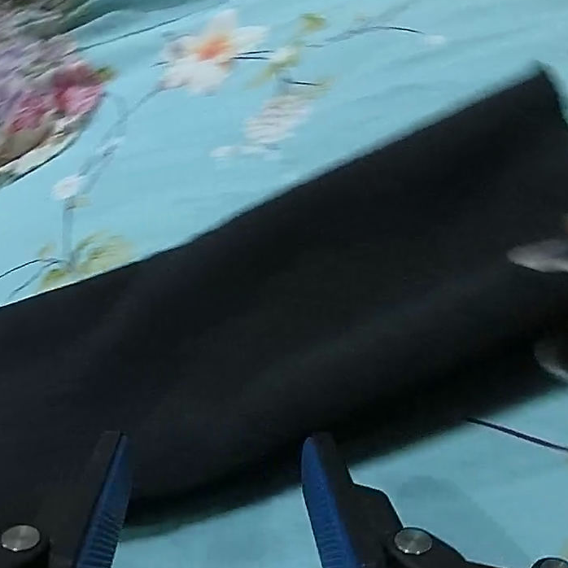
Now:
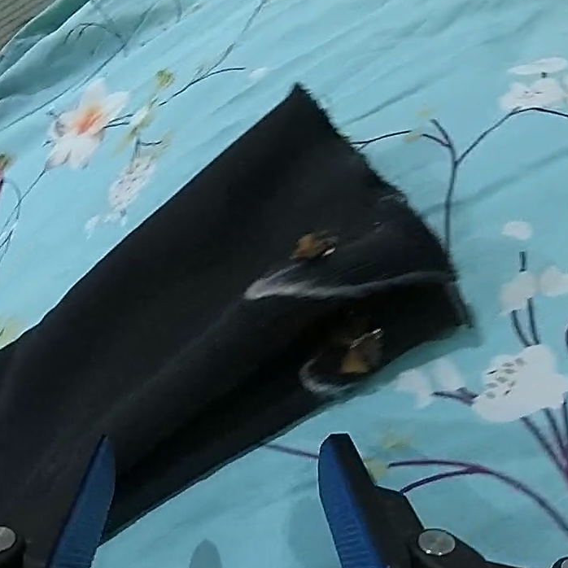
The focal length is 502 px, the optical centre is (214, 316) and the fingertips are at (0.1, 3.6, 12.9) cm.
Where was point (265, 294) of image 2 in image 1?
[547, 266]
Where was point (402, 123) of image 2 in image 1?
out of view
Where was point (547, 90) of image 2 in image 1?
out of view
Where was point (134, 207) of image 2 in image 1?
[292, 144]
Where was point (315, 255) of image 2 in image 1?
out of view
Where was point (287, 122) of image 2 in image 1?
[531, 98]
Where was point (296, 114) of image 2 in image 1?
[537, 92]
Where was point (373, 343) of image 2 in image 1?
out of view
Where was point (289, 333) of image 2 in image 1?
[545, 310]
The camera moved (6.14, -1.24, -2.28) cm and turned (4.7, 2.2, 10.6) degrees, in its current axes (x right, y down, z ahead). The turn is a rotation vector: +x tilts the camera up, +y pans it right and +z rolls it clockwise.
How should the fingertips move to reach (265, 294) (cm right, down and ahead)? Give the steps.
Same point in image 1: (547, 266)
Lens distortion: too large to triangulate
Depth ≈ 13.5 cm
Right of the camera = (x − centre x) × depth / focal length = (265 − 214) × 13.5 / 502 = 1.4 cm
Down from the camera = (y − centre y) × depth / focal length = (294 − 316) × 13.5 / 502 = -0.6 cm
From the fingertips = (right, down, depth) − fingertips = (1.4, -0.6, 13.5) − (0.1, 3.6, 12.9) = (1.3, -4.2, 0.6) cm
Is that point where the fingertips would close? no
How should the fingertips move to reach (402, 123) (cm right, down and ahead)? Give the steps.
Same point in image 1: out of view, so can't triangulate
Depth ≈ 18.6 cm
Right of the camera ≈ 7.8 cm
Down from the camera ≈ -8.0 cm
From the fingertips = (right, down, depth) − fingertips = (7.8, -8.0, 18.6) − (0.1, 3.6, 12.9) = (7.7, -11.6, 5.7) cm
Is that point where the fingertips would close? no
